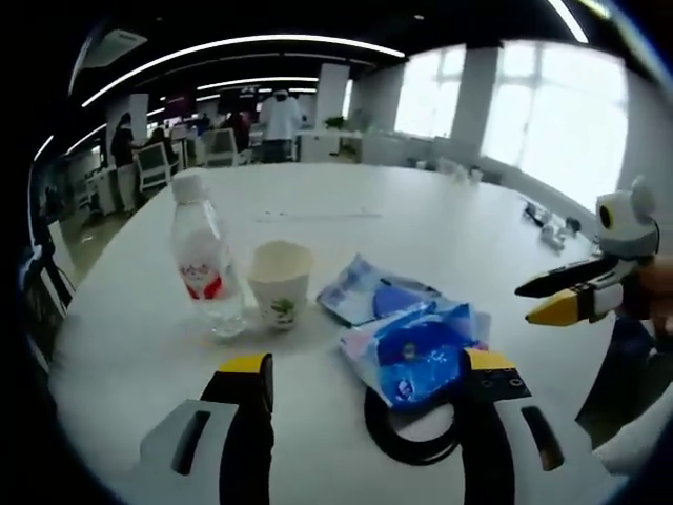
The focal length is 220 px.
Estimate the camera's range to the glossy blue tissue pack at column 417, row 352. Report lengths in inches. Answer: 7.6
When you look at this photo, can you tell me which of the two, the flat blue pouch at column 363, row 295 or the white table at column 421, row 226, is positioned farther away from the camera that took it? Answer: white table
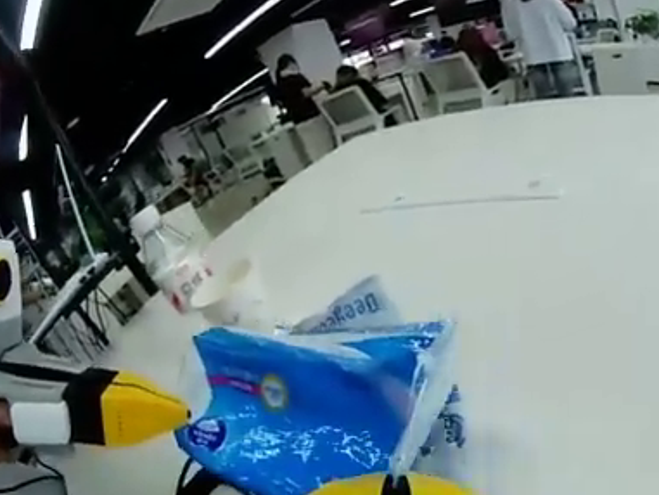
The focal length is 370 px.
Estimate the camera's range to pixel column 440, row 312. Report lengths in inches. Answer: 11.0
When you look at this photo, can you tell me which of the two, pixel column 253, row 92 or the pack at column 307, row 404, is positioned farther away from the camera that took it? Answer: pixel column 253, row 92
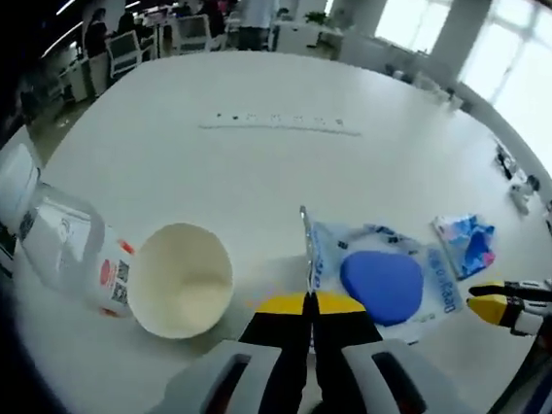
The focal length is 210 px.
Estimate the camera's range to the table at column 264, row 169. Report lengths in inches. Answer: 10.6
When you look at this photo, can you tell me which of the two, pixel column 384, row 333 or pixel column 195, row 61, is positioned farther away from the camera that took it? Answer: pixel column 195, row 61
